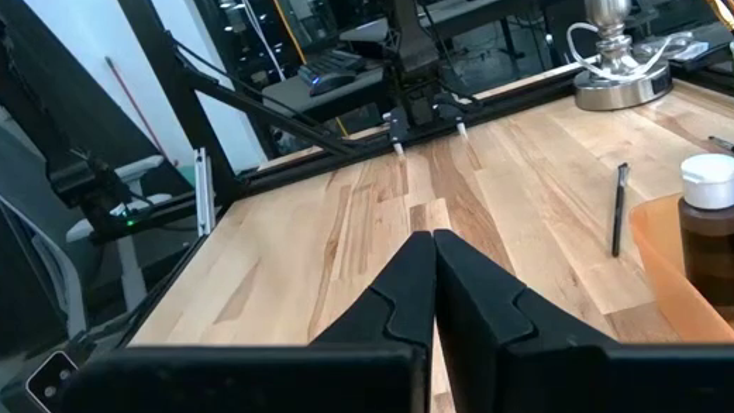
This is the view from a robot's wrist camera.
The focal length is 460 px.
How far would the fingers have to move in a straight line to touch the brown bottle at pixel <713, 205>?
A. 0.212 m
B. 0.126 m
A
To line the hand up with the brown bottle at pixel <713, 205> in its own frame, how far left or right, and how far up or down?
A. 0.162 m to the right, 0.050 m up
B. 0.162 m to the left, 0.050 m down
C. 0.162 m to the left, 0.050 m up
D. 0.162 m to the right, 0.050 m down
D
